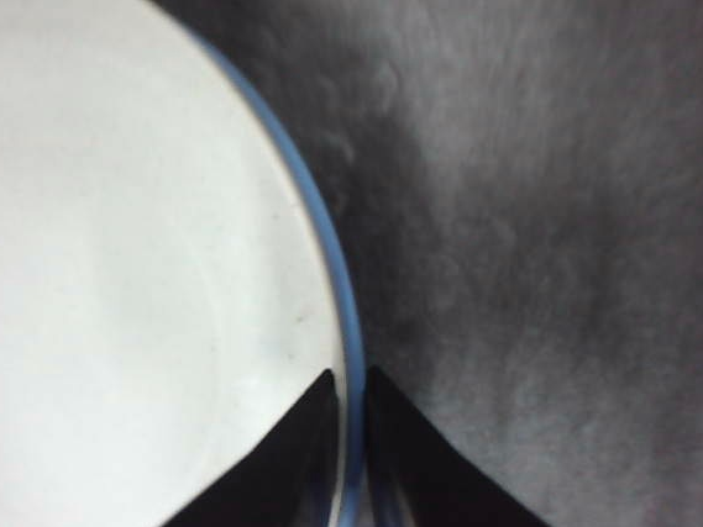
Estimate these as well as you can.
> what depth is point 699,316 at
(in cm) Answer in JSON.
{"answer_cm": 13.1}
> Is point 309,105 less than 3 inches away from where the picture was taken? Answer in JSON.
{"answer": false}
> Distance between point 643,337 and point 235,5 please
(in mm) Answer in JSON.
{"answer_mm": 144}
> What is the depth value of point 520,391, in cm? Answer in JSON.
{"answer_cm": 14.3}
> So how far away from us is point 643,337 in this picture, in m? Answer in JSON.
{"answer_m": 0.135}
